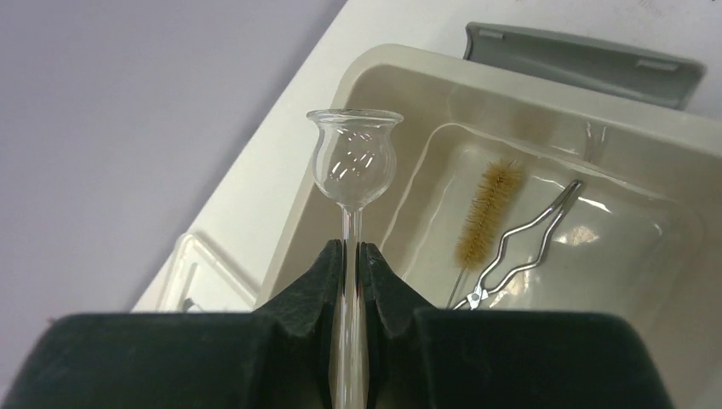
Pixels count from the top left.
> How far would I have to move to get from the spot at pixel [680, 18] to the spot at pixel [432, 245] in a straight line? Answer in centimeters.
Approx. 23.7 cm
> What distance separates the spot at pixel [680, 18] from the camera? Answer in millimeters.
Approx. 244 mm
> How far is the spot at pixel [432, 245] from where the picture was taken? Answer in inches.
Approx. 13.1 in
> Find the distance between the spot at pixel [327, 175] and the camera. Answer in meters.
Approx. 0.154 m
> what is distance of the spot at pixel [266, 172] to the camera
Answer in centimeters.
Approx. 46.7 cm
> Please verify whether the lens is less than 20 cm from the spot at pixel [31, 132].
No
